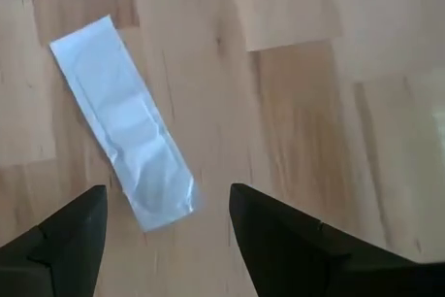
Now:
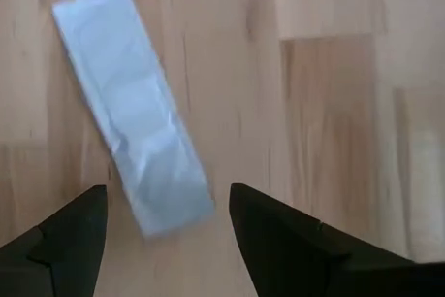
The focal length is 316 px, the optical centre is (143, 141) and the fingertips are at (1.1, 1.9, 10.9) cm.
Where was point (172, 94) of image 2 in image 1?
[157, 109]
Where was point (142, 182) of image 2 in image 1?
[139, 186]
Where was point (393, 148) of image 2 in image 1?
[359, 136]
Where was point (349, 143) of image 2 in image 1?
[319, 134]
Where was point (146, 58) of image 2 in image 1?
[133, 79]
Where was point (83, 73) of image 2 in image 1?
[81, 97]
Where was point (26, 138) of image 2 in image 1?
[38, 156]
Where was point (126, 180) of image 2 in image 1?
[125, 185]
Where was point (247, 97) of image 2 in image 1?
[224, 104]
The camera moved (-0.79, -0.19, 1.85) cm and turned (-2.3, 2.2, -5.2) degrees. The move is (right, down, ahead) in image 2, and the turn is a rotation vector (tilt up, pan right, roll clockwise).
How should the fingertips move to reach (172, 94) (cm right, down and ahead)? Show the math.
In image 1: (157, 109)
Lens distortion: small
With the camera's turn undone = (157, 109) rotated by (2.3, -2.2, 5.2) degrees = (148, 97)
Shift in x = 148 - 172 = -24 px
Pixels from centre = 148 - 143 = 5 px
Depth = (focal length * move right - pixels from centre * move ahead) / shift = (316 * (-0.79) - 5 * 1.85) / (-24) = (-249.64 - 9.25) / (-24) = -258.89 / (-24) = 10.8 cm
Right of the camera = (x - centre x) * depth / focal length = (172 - 143) * 10.8 / 316 = 1.0 cm
Down from the camera = (y - centre y) * depth / focal length = (94 - 141) * 10.8 / 316 = -1.6 cm
From the fingertips = (right, down, depth) - fingertips = (1.0, -1.6, 10.8) - (1.1, 1.9, 10.9) = (-0.1, -3.5, -0.1) cm
Would the fingertips close on that exact spot? no
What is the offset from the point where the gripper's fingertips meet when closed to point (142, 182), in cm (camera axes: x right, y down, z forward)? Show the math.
In image 1: (139, 186)
Lens distortion: small
With the camera's turn undone = (139, 186) rotated by (2.3, -2.2, 5.2) degrees = (123, 172)
Shift in x = 123 - 142 = -19 px
Pixels from centre = 123 - 143 = -20 px
Depth = (focal length * move right - pixels from centre * move ahead) / shift = (316 * (-0.79) - (-20) * 1.85) / (-19) = (-249.64 - (-37)) / (-19) = -212.64 / (-19) = 11.2 cm
Right of the camera = (x - centre x) * depth / focal length = (142 - 143) * 11.2 / 316 = 0.0 cm
Down from the camera = (y - centre y) * depth / focal length = (182 - 141) * 11.2 / 316 = 1.5 cm
From the fingertips = (right, down, depth) - fingertips = (0.0, 1.5, 11.2) - (1.1, 1.9, 10.9) = (-1.1, -0.4, 0.3) cm
Would the fingertips close on that exact spot? yes
